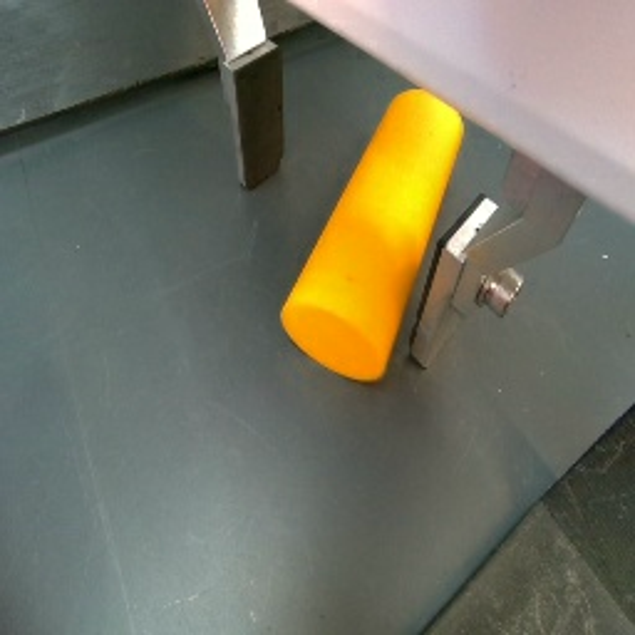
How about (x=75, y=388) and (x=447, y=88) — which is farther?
(x=75, y=388)

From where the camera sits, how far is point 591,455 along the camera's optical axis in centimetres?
9.6

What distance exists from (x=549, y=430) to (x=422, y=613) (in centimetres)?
5.9

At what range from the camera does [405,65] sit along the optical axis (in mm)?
75

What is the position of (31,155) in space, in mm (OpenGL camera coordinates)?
(-128, 57, -176)

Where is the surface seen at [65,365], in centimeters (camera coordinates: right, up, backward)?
(-8.0, -1.1, -12.6)

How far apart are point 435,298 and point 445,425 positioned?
0.03 metres

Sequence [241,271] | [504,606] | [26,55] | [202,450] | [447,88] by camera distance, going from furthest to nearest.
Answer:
[26,55]
[241,271]
[202,450]
[504,606]
[447,88]

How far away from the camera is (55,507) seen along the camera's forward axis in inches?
4.17

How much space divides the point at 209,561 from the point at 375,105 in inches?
6.81

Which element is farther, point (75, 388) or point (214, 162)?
point (214, 162)

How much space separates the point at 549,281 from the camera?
5.77 inches

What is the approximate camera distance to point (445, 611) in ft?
0.30

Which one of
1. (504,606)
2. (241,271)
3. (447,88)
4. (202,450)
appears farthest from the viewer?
(241,271)

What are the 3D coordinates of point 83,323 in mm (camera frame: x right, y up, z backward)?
(-79, -1, -134)

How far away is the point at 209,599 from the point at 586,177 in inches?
4.10

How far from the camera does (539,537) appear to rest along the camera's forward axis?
98mm

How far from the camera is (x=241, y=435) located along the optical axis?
117 mm

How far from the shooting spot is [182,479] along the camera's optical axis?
110 millimetres

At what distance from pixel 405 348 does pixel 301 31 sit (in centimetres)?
16.7

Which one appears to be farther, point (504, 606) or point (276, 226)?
point (276, 226)

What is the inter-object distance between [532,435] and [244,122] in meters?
0.13

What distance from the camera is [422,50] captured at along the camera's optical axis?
0.232 ft
